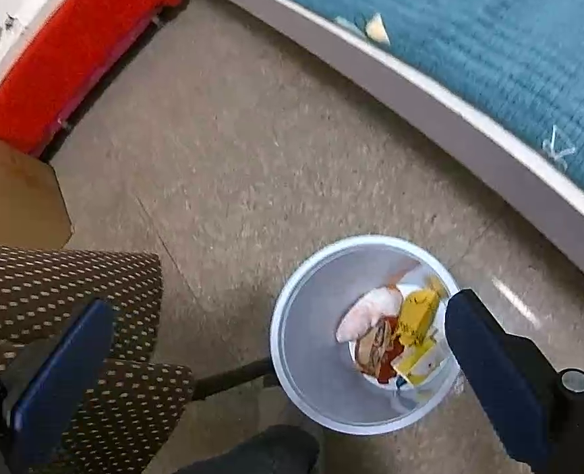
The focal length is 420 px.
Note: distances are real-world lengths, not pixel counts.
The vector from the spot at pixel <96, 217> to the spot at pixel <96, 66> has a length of 51.2cm.
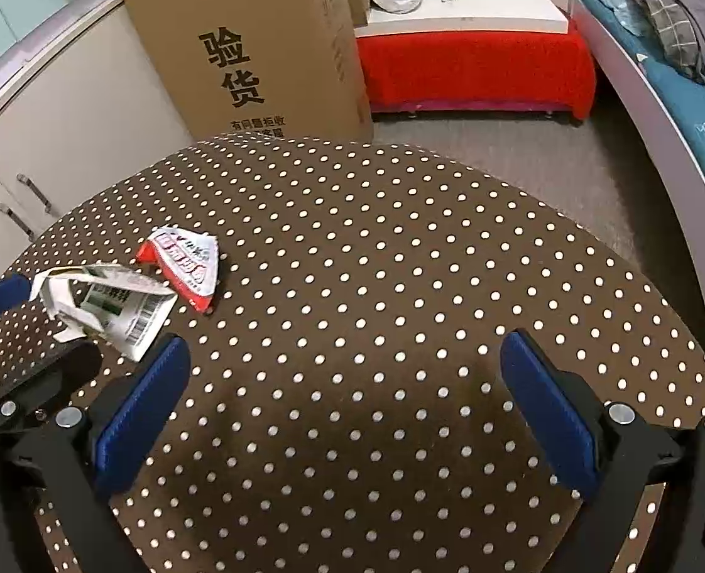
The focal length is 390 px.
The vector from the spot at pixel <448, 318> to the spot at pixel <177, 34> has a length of 89.5cm.
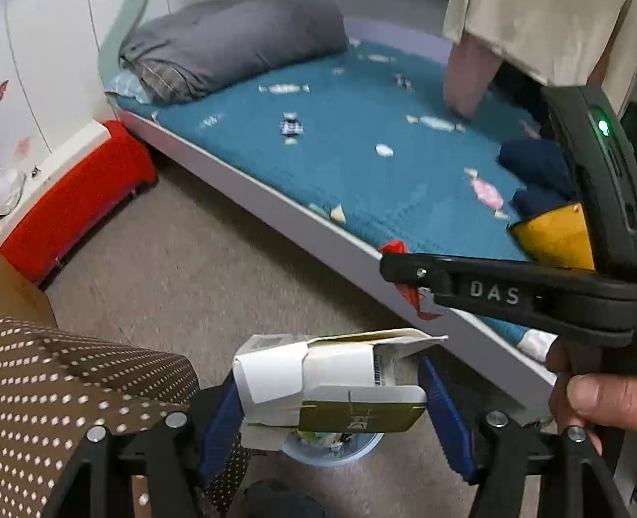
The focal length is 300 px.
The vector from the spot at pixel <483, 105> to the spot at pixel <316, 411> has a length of 116.3cm.
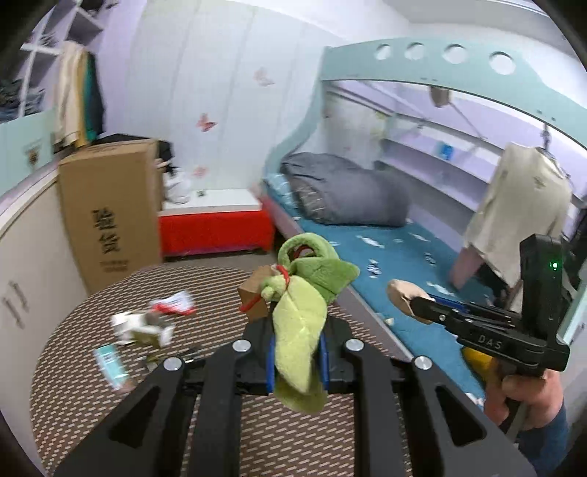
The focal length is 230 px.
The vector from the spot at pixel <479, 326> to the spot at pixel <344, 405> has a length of 19.8cm.
